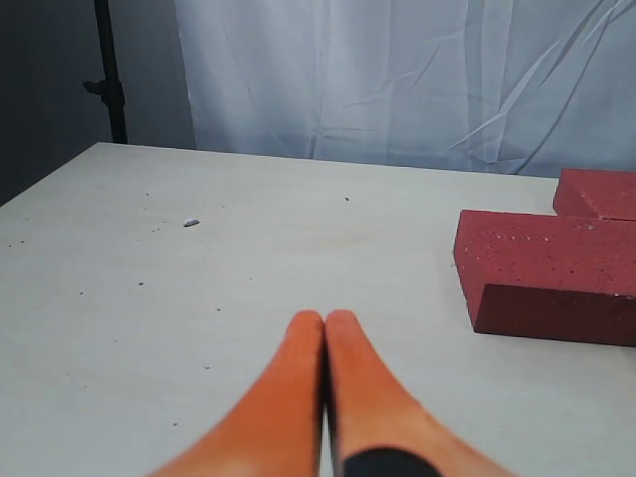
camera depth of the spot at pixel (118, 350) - 37 centimeters
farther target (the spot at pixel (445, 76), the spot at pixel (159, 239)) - the spot at pixel (445, 76)
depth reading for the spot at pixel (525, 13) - 60 centimeters
